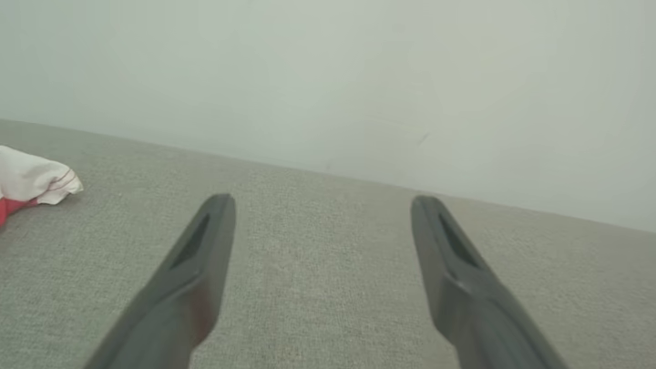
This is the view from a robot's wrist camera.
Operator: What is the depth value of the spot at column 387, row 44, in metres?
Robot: 0.56 m.
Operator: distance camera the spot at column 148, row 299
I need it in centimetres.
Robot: 7 cm.
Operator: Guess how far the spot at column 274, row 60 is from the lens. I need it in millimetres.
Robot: 557 mm.
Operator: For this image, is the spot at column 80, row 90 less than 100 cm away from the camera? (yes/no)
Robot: Yes.
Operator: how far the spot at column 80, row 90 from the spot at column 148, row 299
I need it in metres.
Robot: 0.57 m.
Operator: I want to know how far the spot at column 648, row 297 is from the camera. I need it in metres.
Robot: 0.36 m.
